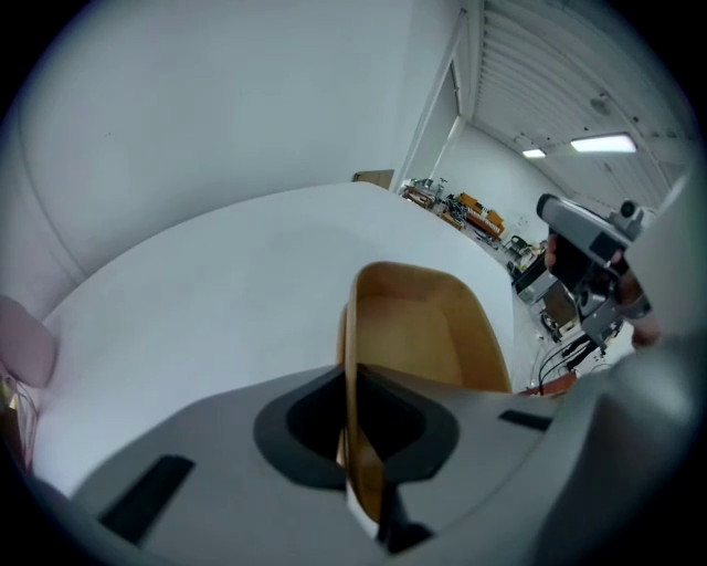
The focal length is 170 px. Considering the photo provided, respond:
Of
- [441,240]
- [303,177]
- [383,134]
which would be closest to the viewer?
[441,240]

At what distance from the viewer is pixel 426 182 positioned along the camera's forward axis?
3648 millimetres

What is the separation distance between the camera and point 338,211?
37.3 cm

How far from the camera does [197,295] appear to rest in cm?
16.8

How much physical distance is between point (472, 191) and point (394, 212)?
201.53 inches

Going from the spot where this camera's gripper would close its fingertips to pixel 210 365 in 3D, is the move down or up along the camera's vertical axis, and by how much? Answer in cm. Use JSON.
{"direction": "down", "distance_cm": 3.3}

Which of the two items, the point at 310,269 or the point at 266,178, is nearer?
the point at 310,269

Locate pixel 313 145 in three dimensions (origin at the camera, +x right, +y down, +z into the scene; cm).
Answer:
(-13.5, -47.5, 47.9)

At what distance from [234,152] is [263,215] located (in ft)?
0.696

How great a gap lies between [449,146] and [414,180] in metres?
2.025

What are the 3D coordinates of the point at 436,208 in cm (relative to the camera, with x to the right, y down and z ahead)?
(198.8, -170.4, 346.6)

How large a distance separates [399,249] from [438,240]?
154mm

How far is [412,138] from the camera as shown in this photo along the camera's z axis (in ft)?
3.582

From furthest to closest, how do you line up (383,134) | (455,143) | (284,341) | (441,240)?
(455,143) > (383,134) > (441,240) > (284,341)

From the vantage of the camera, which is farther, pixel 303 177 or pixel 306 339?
pixel 303 177

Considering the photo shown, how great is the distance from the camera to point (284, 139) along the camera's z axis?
1.262 feet

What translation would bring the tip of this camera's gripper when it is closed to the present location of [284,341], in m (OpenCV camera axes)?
(-0.082, 0.012, 0.059)

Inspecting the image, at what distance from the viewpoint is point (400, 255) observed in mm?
317

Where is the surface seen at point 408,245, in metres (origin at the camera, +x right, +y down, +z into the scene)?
(0.122, -0.077, 0.347)

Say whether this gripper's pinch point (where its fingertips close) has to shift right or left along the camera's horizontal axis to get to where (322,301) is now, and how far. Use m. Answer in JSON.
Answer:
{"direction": "left", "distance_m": 0.047}

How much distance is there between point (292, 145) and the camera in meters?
0.418

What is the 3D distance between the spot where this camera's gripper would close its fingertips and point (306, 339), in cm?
9.0

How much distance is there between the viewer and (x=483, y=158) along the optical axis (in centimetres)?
308.1

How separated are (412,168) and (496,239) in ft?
12.690

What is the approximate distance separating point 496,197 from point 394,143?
186.52 inches

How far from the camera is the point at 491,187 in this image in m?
3.399

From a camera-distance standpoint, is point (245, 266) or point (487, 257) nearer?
point (245, 266)
